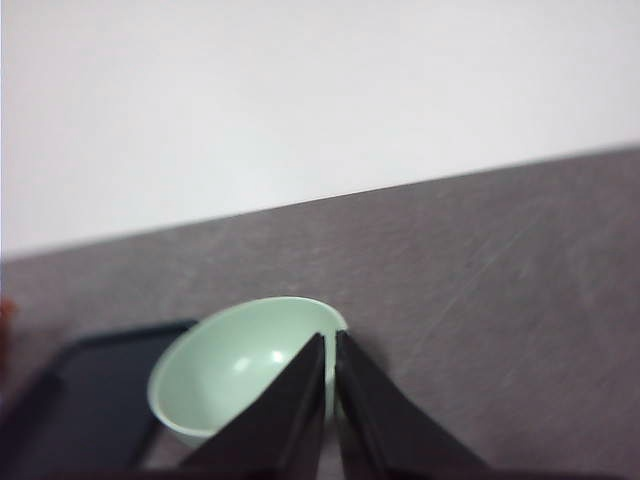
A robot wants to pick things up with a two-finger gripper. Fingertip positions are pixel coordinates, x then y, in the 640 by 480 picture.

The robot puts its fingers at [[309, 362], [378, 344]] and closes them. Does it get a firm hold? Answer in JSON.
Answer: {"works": true}

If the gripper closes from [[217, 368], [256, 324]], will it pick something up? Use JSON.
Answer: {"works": false, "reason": "slips"}

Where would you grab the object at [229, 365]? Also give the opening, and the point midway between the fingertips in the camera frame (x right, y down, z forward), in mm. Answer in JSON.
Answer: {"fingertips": [[300, 347], [346, 326]], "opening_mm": 41, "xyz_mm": [-4, 77, 354]}

